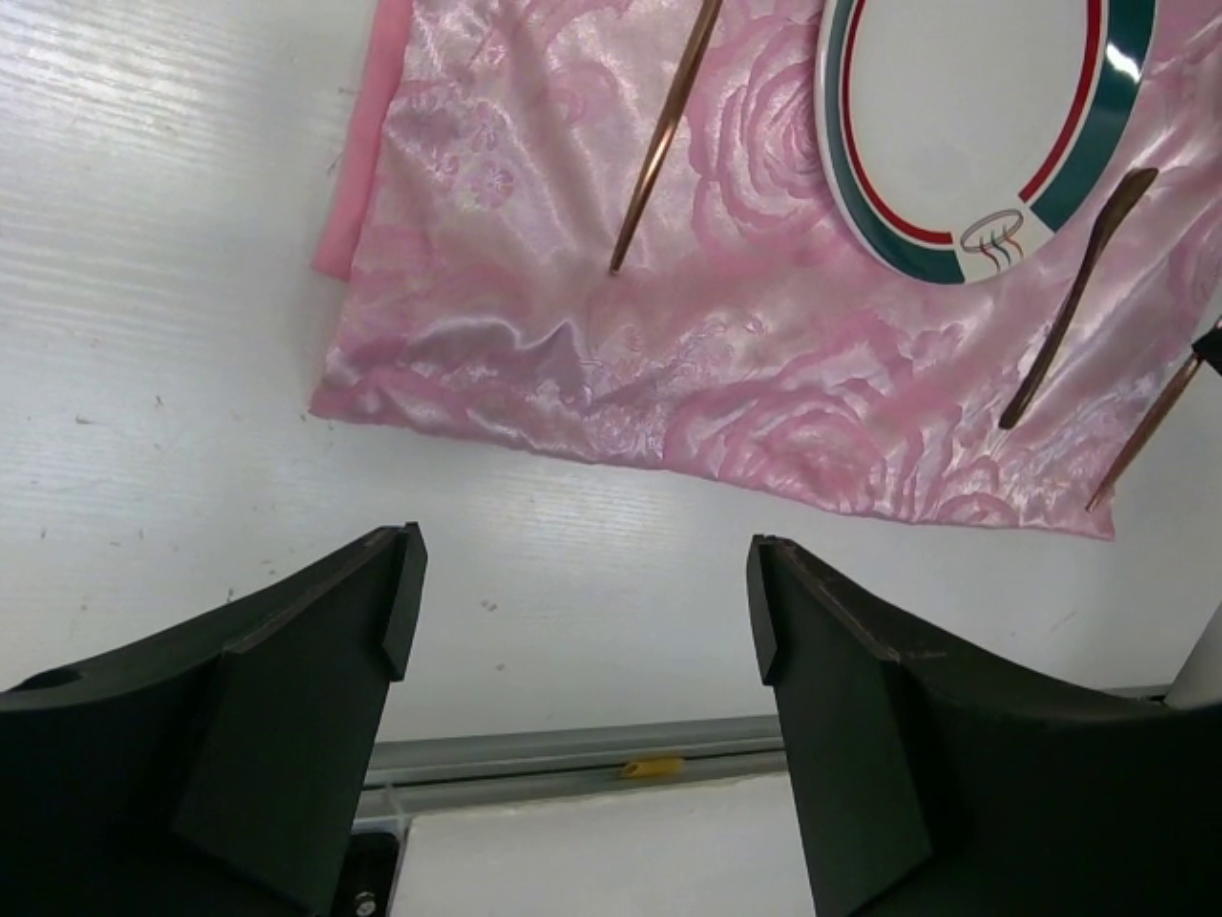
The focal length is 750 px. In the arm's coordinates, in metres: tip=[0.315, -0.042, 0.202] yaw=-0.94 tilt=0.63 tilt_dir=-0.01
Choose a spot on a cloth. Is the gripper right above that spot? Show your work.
Cloth: at (753, 354)
Going straight down, the gripper lands at: (421, 354)
Gap right in the picture ≈ 0.157 m
Gap up in the picture ≈ -0.016 m
Picture right, in the arm's axes = (cos(yaw), sin(yaw)) = (cos(-0.94), sin(-0.94)) = (0.590, -0.808)
Picture up, in the arm's axes = (-sin(yaw), cos(yaw)) = (0.808, 0.590)
Move = gap right × picture right + gap up × picture up = 0.157 × (0.590, -0.808) + (-0.016) × (0.808, 0.590) = (0.080, -0.136) m
Goal = tip + move = (0.315, -0.042) + (0.080, -0.136) = (0.395, -0.178) m
Length of the move = √(0.080² + (-0.136)²) = 0.158 m
Lined up (within 0.02 m)? 0.158 ≥ 0.02, so no
